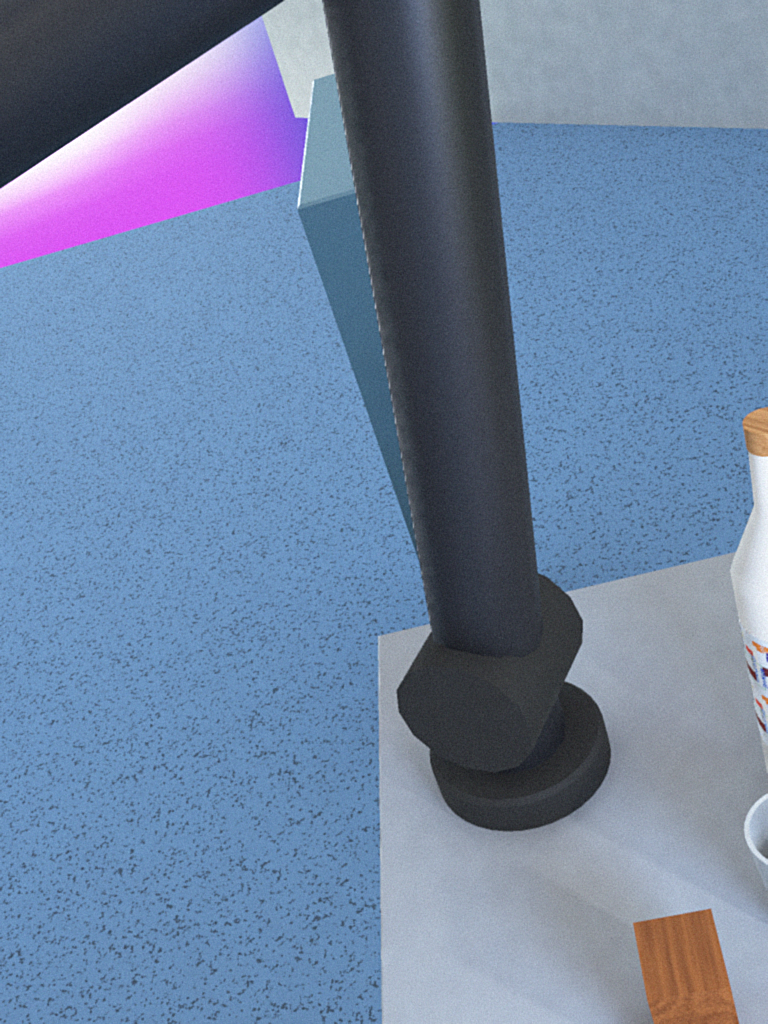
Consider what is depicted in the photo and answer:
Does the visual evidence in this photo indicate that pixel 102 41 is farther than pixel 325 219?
No

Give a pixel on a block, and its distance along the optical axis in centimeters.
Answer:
(685, 970), 77.4 centimeters

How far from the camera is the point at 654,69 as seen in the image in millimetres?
4439

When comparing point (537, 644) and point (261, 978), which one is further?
point (261, 978)

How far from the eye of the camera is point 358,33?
0.670 m

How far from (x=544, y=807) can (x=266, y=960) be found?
1.284 meters

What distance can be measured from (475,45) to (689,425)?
2415 mm

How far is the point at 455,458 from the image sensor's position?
82.5cm

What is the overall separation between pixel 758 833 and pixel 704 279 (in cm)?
290.8

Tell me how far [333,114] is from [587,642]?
1115 mm

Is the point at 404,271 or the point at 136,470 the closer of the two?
the point at 404,271

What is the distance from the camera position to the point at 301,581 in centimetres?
295.4

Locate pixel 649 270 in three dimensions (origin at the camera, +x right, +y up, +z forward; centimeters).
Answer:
(74.4, 67.7, 369.9)

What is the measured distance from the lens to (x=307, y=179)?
1.765 m

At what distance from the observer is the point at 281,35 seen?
5.651 meters

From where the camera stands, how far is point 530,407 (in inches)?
129.16

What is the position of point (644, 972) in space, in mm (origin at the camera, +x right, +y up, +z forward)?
(154, -273, 781)

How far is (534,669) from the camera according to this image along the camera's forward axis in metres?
0.940
